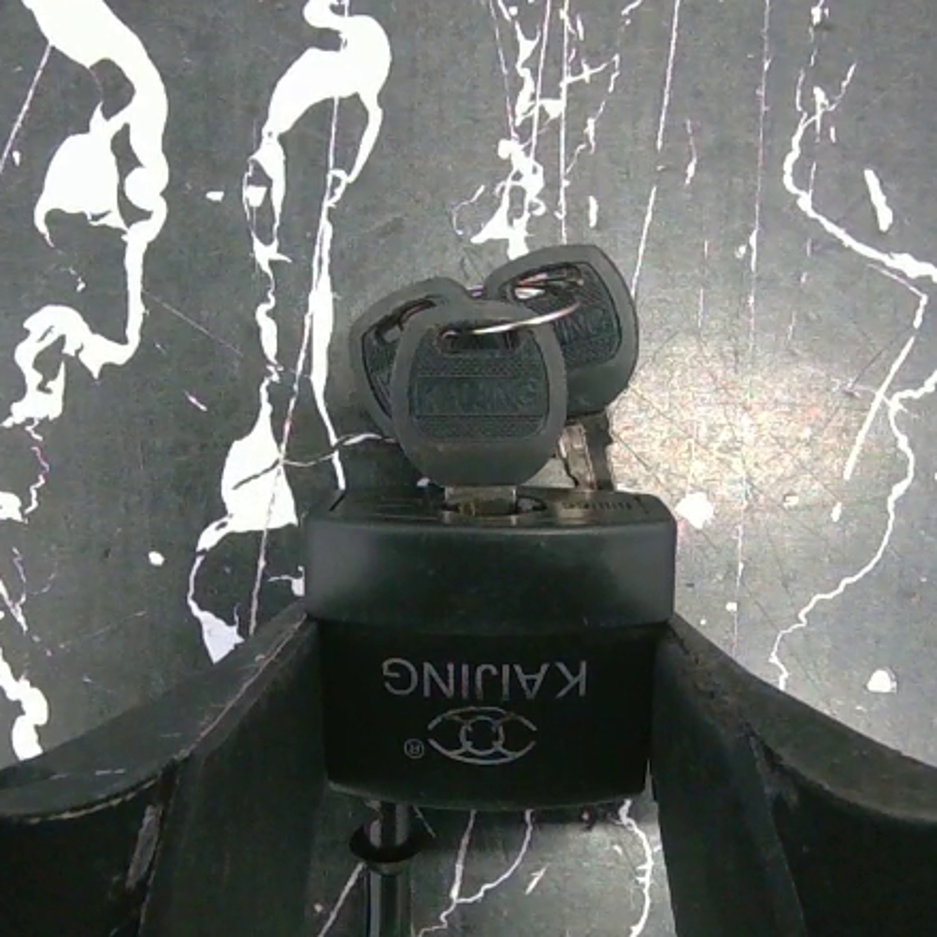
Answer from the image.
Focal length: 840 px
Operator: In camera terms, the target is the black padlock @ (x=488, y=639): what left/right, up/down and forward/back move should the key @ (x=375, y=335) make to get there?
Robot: Right: 1.8 centimeters; down: 4.7 centimeters; back: 1.2 centimeters
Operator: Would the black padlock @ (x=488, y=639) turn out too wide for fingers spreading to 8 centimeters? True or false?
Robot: False
